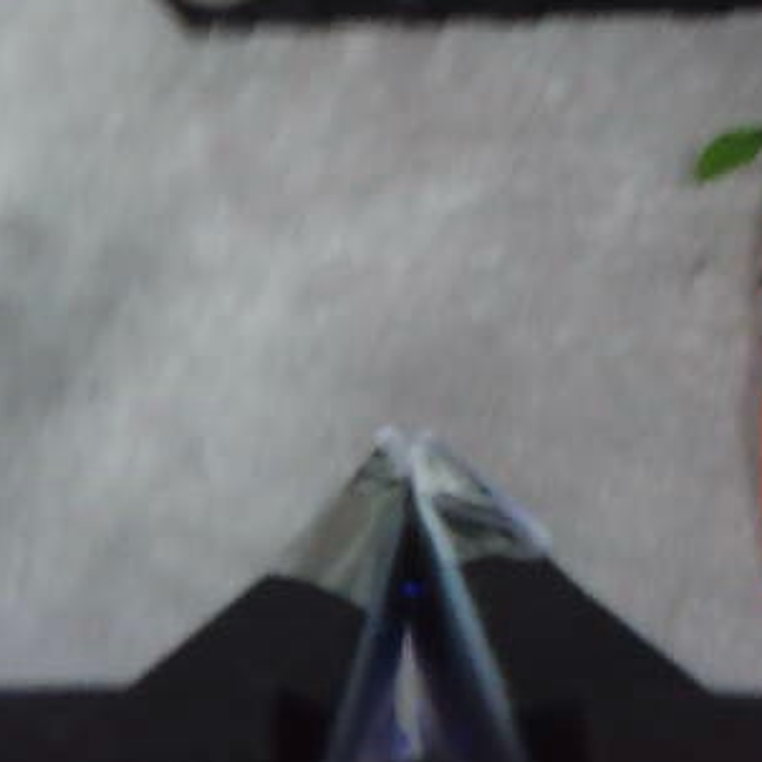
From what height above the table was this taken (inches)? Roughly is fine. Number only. 13
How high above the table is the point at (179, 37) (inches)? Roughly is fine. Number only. 0
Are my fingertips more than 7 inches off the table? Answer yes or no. yes
